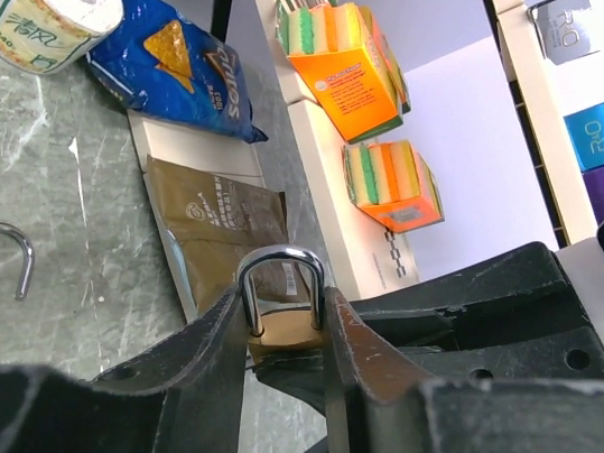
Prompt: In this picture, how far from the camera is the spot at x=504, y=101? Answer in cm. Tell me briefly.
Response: In this image, the depth of the spot at x=504, y=101 is roughly 85.6 cm.

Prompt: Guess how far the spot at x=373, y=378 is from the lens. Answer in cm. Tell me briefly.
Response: From the viewpoint of this photo, the spot at x=373, y=378 is 7.3 cm away.

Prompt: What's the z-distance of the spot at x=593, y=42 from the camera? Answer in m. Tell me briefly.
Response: The spot at x=593, y=42 sits 0.326 m from the camera.

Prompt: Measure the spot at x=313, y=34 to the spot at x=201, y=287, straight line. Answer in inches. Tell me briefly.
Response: As the crow flies, the spot at x=313, y=34 to the spot at x=201, y=287 is 11.2 in.

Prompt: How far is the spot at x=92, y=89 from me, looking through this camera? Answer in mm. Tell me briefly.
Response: Measured from the camera, the spot at x=92, y=89 is 509 mm away.

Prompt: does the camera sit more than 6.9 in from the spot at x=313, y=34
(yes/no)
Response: yes

